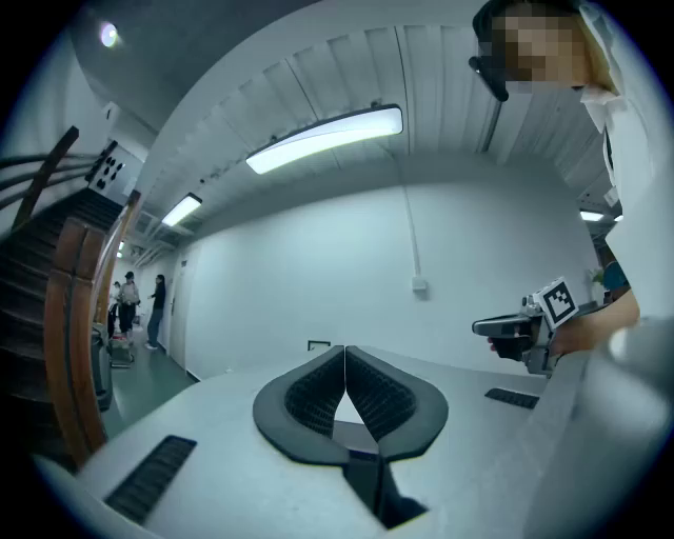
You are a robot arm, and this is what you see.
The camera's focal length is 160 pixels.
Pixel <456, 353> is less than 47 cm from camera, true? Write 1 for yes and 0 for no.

0

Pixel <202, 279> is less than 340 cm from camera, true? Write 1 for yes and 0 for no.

1

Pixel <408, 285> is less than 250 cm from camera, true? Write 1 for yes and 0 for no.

1

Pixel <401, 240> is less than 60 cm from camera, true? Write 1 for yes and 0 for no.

0

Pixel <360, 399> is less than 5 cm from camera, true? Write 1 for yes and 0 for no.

0

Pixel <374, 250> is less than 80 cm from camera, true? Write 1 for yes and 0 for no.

0

